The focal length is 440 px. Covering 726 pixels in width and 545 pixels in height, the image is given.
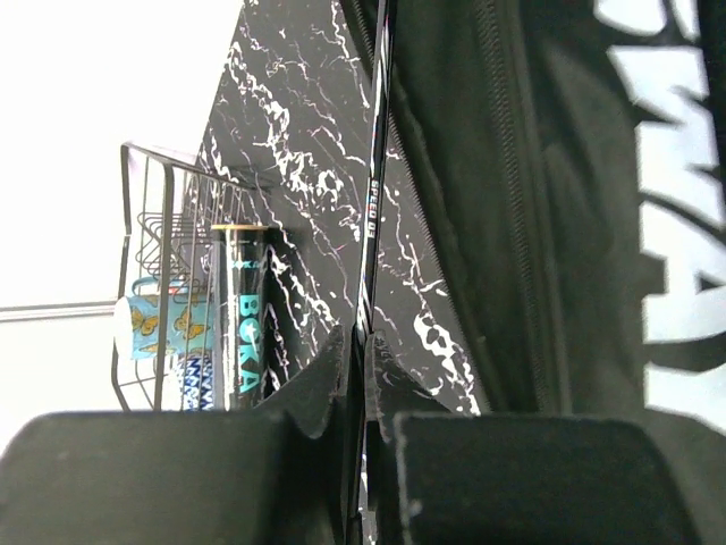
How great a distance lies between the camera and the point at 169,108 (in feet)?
2.13

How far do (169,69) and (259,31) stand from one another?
0.15m

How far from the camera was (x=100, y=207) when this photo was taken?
0.71m

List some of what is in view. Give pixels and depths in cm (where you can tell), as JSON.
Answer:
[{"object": "bag", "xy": [546, 226]}, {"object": "tube", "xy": [239, 318], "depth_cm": 50.9}, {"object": "butterfly mug", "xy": [149, 324], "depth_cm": 56.5}, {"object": "racket", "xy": [370, 204]}, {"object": "basket", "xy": [170, 226], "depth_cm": 49.5}]

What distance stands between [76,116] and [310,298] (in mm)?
428

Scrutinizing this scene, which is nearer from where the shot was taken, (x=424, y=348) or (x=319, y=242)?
(x=424, y=348)

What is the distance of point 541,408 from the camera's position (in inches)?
9.53

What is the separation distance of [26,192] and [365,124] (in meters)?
0.55

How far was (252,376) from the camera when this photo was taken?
0.52 metres

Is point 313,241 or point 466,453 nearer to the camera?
point 466,453

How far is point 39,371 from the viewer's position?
2.372ft

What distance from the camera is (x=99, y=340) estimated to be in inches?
31.79

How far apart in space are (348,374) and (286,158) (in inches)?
17.56

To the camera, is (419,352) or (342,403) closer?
(342,403)

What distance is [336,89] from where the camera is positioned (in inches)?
16.97

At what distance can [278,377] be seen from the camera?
0.54 metres

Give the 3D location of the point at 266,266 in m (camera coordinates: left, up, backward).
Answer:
(0.119, 0.013, -0.533)

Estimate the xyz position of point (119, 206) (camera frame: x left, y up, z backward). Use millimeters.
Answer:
(406, 117, -728)
